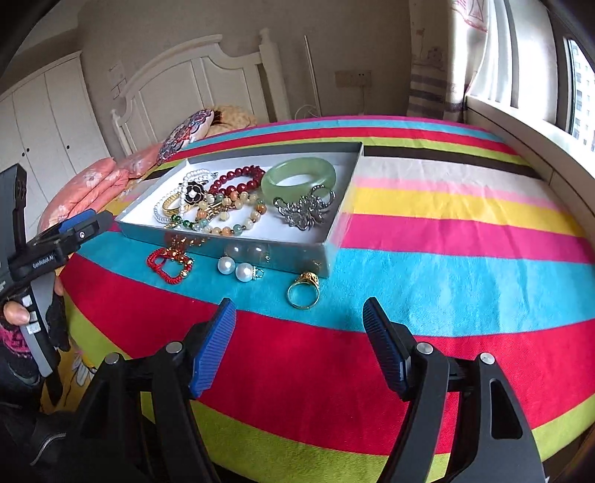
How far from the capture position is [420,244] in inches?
6.25

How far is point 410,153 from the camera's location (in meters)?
0.276

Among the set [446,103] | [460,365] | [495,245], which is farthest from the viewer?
[446,103]

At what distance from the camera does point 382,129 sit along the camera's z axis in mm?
367

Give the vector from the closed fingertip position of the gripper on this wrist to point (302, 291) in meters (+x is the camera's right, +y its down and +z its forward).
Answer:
(0.001, -0.006, 0.021)

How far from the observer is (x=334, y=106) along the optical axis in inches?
39.57

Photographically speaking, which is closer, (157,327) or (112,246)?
(157,327)

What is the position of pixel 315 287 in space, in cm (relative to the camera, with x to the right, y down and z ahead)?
(1.1, 2.7, 15.0)

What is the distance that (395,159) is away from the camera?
0.875 feet

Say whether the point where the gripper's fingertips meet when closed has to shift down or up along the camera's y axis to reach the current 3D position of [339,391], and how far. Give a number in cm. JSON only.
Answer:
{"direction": "down", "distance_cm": 3.8}

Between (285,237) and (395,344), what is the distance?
5.13 inches

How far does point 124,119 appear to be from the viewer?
125.6cm

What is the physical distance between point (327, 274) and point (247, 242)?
5.7 cm

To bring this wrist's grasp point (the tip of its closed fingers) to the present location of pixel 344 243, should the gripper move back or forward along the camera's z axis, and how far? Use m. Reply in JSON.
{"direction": "forward", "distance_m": 0.046}

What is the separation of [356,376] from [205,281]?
131 millimetres

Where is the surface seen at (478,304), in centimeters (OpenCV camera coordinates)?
(11.7, 3.8, 11.2)

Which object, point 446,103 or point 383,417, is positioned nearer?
point 383,417

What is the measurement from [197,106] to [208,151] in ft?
3.321

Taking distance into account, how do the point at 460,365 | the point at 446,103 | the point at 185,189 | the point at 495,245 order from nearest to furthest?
the point at 460,365 → the point at 495,245 → the point at 185,189 → the point at 446,103

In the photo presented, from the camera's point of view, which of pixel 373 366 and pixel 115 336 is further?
pixel 115 336

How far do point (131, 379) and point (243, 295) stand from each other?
0.105 m

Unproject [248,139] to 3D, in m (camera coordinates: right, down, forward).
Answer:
(-0.109, -0.232, 0.454)

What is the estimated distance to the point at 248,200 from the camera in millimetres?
235

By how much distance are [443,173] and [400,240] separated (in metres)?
0.140

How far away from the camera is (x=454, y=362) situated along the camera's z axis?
65mm

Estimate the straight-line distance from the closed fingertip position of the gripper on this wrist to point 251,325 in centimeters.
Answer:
3.5

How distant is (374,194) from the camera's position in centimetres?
21.5
